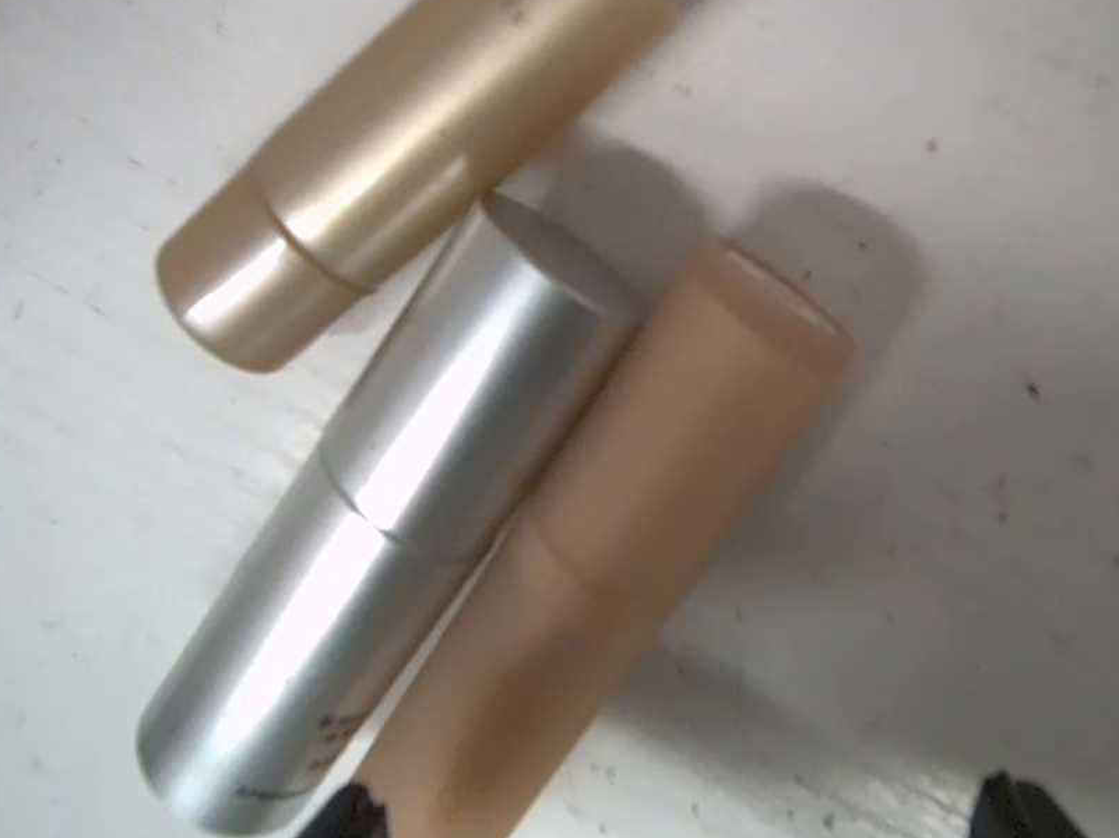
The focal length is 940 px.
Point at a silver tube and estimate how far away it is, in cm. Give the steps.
Pixel: (493, 359)
Endpoints: (299, 475), (461, 582)
Size in pixels = sqrt((461 - 299)**2 + (582 - 475)**2) = 194 px
Actual size ~ 2.1 cm
Depth = focal length * actual size / size in pixels = 940 * 2.1 / 194 = 10.2 cm
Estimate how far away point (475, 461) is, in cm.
10.2
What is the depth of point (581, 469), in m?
0.102
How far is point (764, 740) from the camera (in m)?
0.119
